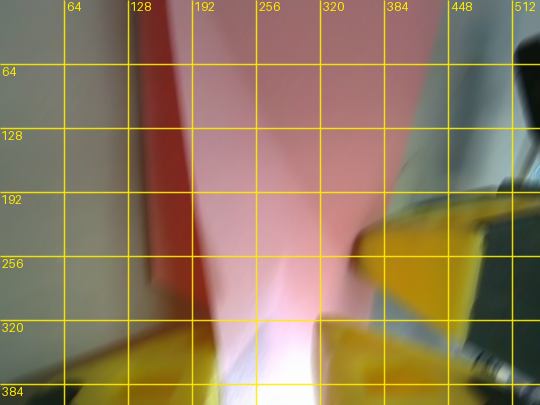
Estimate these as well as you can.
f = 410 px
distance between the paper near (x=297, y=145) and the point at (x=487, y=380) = 6.4 centimeters
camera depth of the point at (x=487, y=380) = 6.5 centimeters
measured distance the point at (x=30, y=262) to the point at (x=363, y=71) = 9.4 centimeters
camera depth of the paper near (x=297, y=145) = 10.4 centimeters
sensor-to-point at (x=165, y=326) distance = 9.2 centimeters
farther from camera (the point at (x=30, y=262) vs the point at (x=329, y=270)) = the point at (x=329, y=270)
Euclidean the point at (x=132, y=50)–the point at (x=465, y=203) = 13.6 centimeters
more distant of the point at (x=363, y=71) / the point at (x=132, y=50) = the point at (x=363, y=71)
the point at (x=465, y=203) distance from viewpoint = 15.7 centimeters
